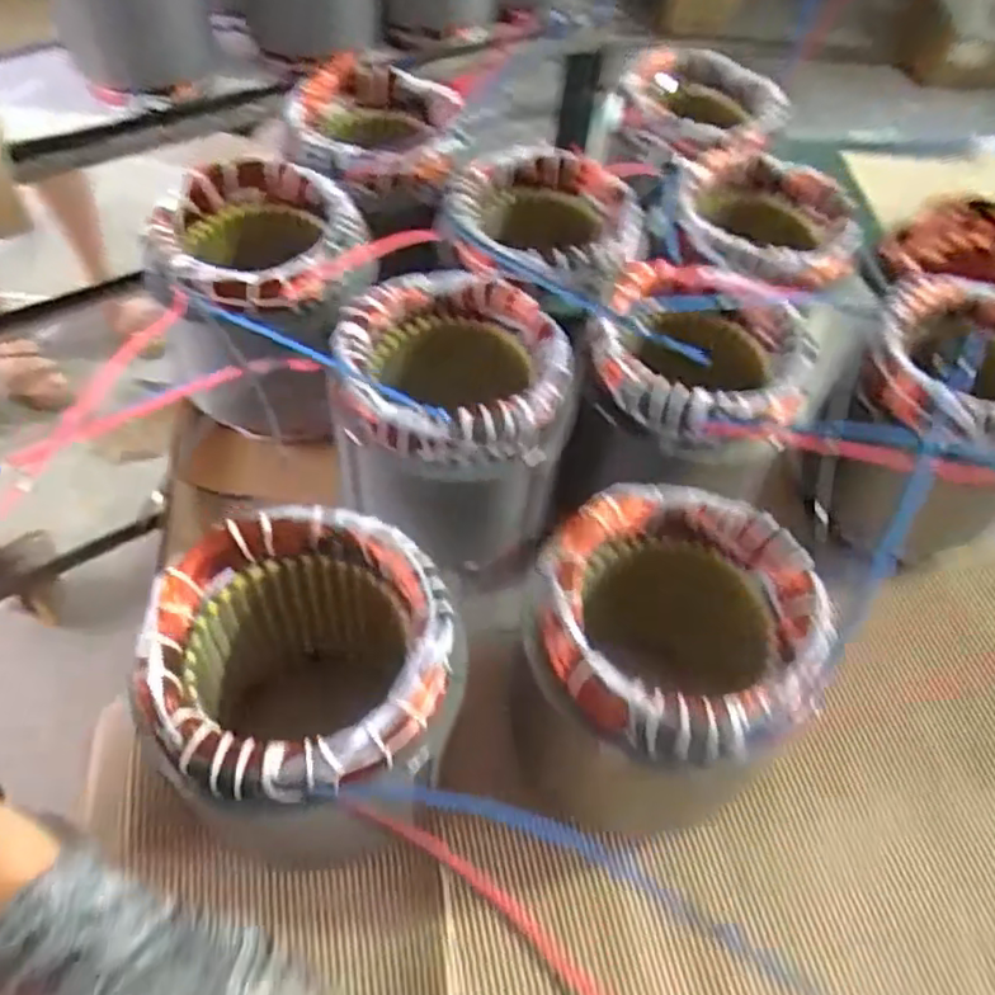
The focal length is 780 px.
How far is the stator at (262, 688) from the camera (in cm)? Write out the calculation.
Edges: (297, 506), (297, 865)
Physical size ≈ 19.1 cm
Size in the image = 865 - 506 = 359 px
Depth = focal length * physical size / size in the image = 780 * 19.1 / 359 = 41.5 cm
